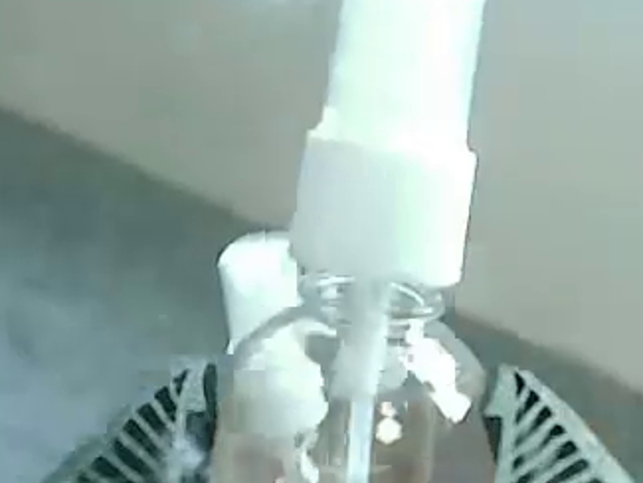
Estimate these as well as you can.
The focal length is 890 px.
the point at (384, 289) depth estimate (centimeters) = 11
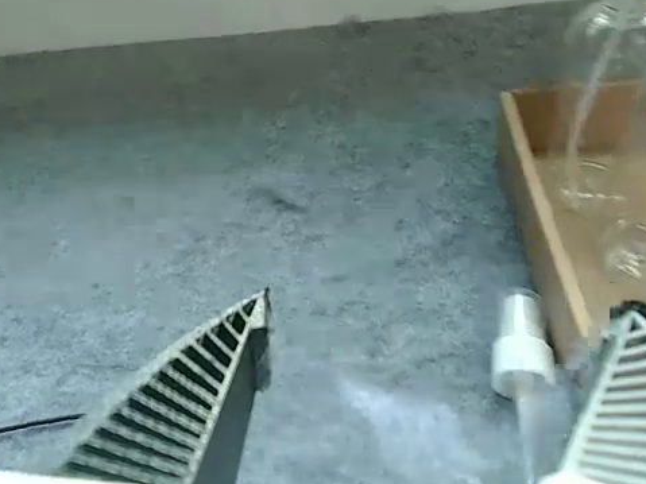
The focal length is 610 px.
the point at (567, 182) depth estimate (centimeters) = 31
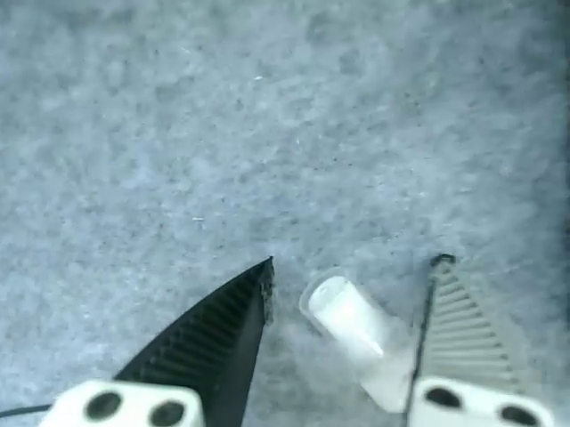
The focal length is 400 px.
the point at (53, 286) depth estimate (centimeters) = 14
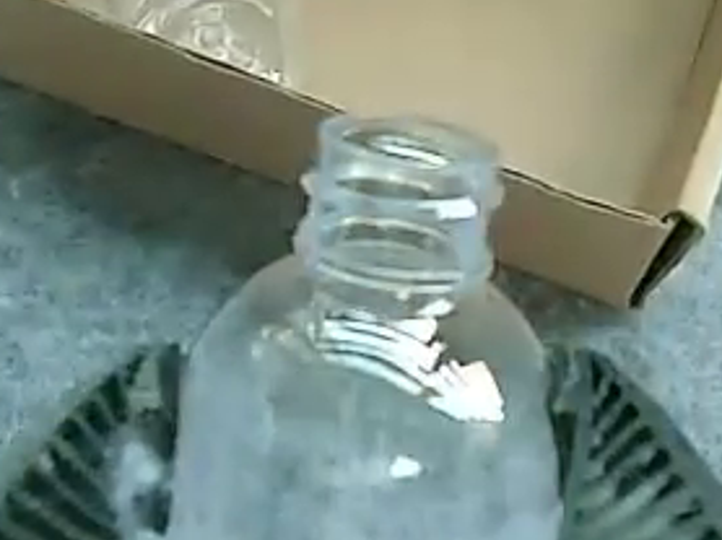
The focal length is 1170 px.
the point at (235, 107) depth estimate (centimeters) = 22
